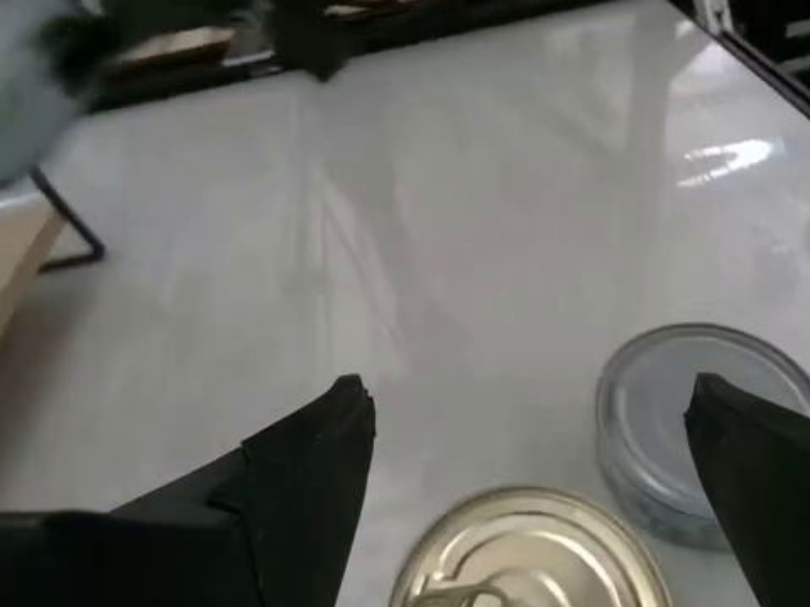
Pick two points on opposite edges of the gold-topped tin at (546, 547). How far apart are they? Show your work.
Real size ≈ 7.4 cm
Endpoints: (413, 547), (645, 547)
Apparent size = 645 - 413 = 232 px
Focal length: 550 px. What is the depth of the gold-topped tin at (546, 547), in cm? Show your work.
Depth = focal length · real size / apparent size = 550 · 7.4 / 232 = 17.5 cm
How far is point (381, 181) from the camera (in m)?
0.398
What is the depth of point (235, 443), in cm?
26.7
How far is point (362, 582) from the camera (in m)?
0.217
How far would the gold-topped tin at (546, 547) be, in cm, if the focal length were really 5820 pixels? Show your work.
Depth = focal length · real size / apparent size = 5820 · 7.4 / 232 = 185.6 cm
